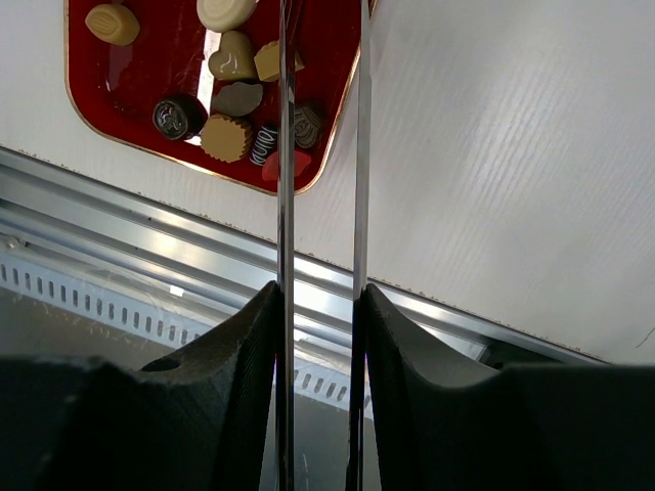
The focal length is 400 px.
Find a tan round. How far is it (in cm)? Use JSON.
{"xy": [226, 137], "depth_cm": 24.1}
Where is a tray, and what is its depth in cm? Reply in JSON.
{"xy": [117, 84], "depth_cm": 25.5}
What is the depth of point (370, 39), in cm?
22.5
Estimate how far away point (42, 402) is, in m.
0.03
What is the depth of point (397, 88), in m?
0.23
